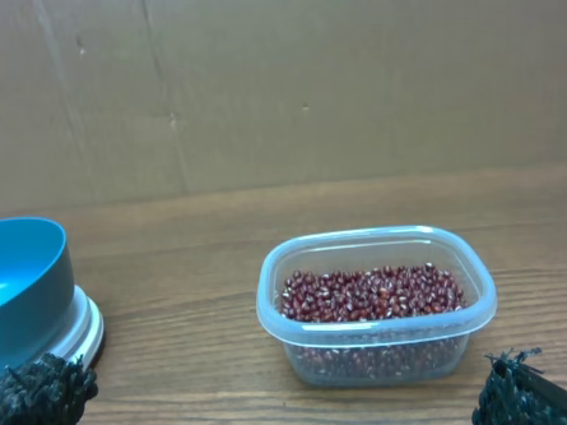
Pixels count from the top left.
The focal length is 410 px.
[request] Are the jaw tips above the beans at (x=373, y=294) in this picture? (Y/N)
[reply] N
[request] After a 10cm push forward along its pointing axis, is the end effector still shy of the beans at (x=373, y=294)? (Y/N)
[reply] Y
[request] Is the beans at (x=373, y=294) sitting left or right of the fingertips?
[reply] Right
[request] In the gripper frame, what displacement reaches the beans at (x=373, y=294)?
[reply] 6.5cm right, 10.6cm down, 19.5cm forward
